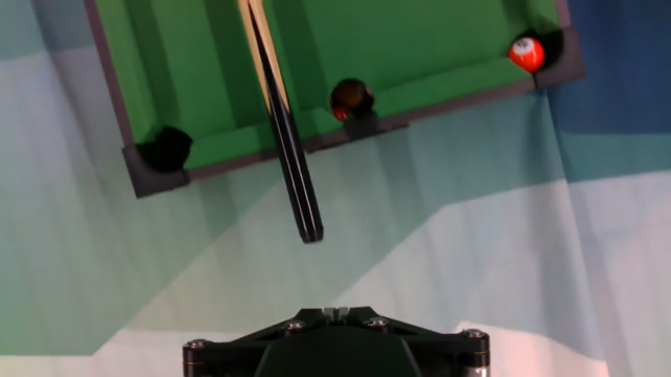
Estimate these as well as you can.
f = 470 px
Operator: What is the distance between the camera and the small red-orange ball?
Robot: about 36.2 cm
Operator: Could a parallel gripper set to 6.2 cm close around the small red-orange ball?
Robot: yes
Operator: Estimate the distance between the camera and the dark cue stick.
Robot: about 33.9 cm
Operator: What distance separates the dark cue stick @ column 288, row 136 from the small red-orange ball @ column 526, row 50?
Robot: about 19.3 cm
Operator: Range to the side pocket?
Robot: about 40.2 cm
